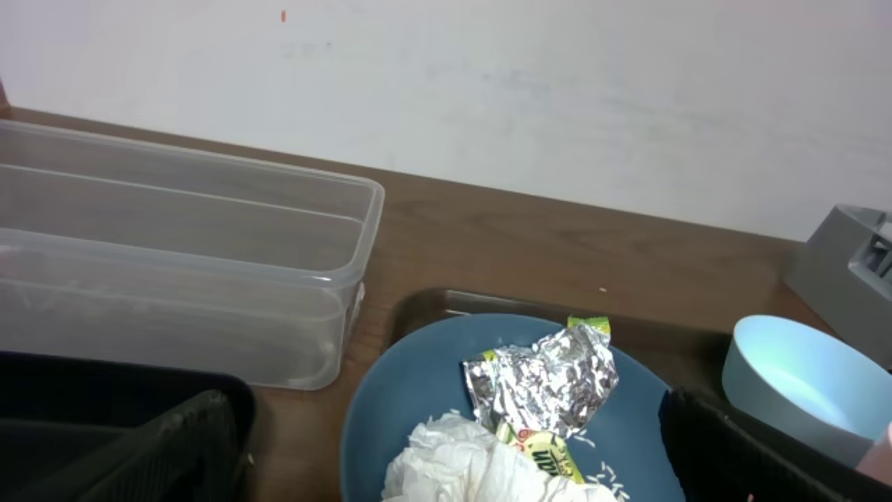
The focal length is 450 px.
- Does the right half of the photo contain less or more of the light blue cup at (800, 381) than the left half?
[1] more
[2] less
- [1]
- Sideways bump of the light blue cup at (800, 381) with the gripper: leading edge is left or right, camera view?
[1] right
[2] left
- [1]
